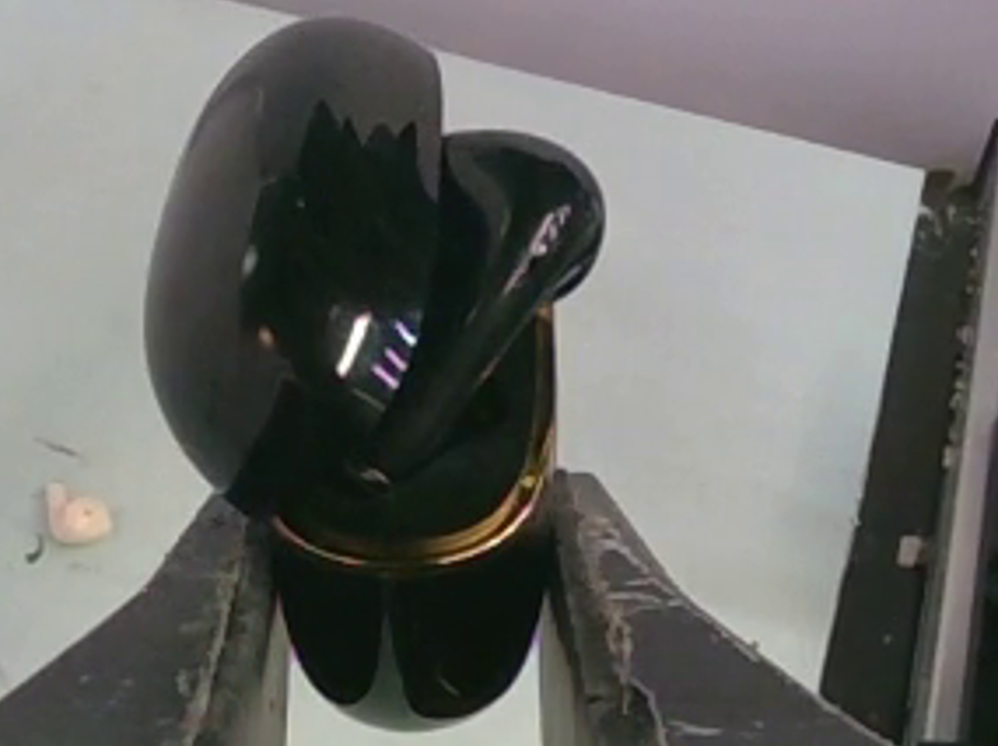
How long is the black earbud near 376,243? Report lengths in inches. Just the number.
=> 2.1
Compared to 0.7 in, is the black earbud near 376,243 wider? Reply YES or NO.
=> YES
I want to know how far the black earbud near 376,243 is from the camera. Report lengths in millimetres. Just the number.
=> 115
